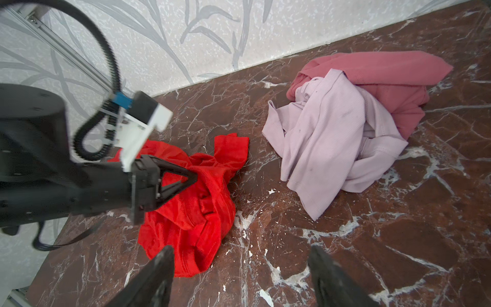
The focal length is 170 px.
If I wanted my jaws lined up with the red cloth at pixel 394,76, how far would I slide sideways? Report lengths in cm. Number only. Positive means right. 22.8
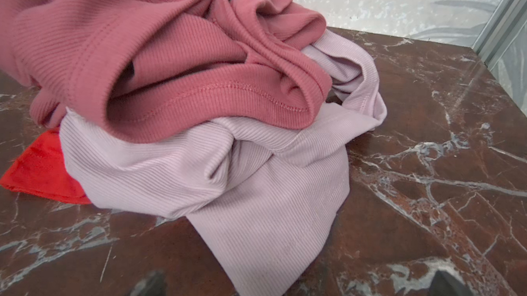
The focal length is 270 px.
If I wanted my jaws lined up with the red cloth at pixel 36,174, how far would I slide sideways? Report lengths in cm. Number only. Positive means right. -17.6
